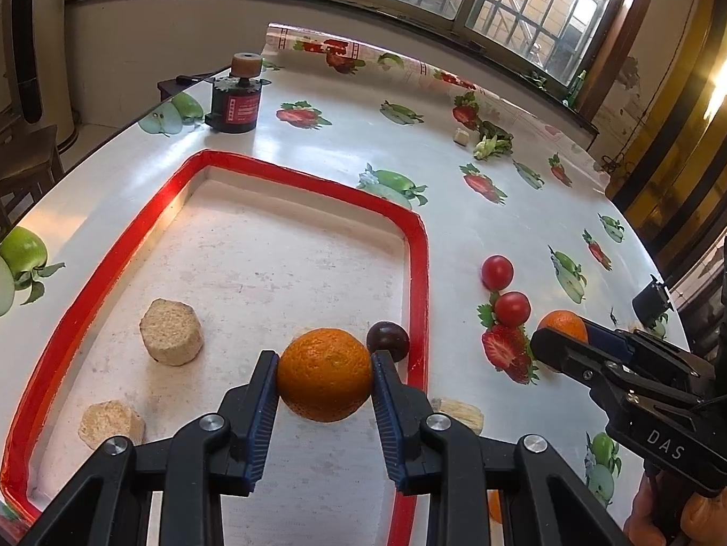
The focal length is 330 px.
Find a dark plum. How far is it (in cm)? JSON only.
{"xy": [387, 340], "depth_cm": 19.8}
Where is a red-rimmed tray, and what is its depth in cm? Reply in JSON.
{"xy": [418, 267], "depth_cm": 24.9}
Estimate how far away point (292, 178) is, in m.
0.273
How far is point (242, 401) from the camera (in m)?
0.091
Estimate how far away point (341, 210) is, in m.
0.285
